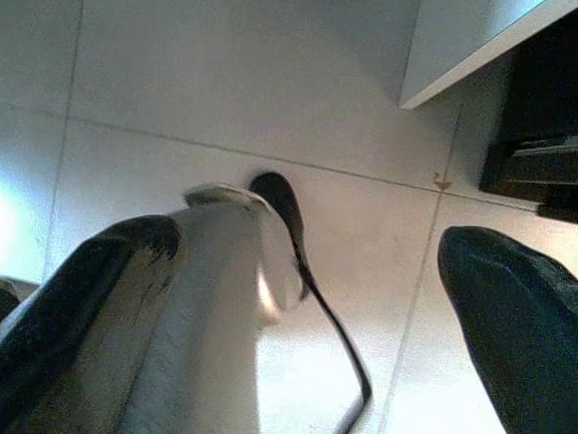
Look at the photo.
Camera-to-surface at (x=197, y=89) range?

58.3 centimeters

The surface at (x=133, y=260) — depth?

7.5 centimeters

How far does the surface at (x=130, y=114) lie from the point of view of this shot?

59.9 centimeters

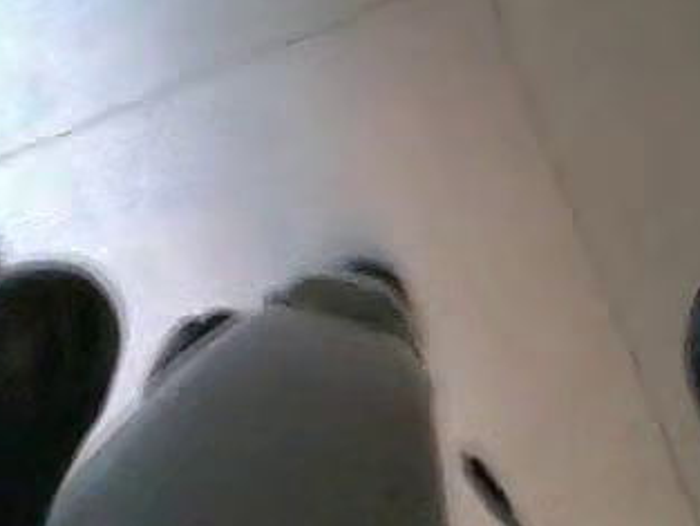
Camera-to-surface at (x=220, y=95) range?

59.2 centimeters

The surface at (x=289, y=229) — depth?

59.7 centimeters

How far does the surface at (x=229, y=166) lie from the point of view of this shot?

59.6 centimeters

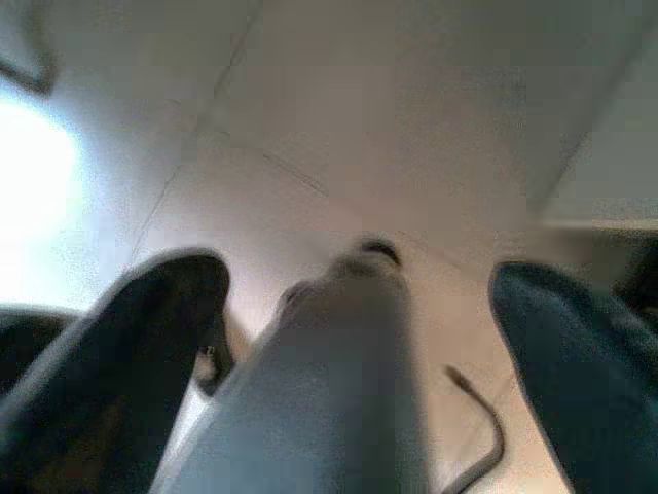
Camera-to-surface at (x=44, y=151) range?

65.7 centimeters

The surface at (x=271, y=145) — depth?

60.3 centimeters

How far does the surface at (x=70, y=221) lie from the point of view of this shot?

66.1 centimeters

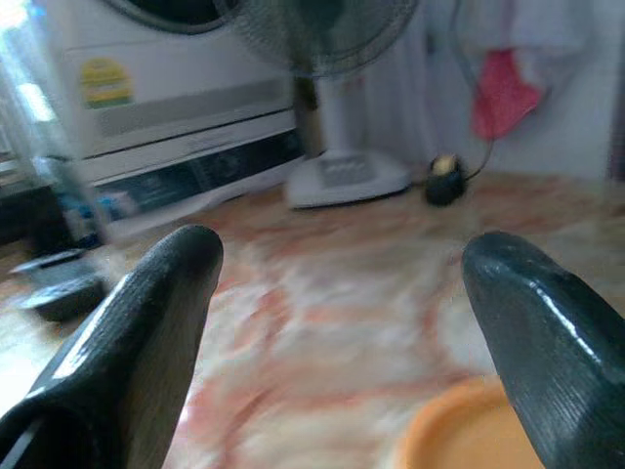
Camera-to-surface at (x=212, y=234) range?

10.1 centimeters

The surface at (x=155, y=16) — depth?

75.0 centimeters

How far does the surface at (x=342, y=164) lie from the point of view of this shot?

75.9 centimeters

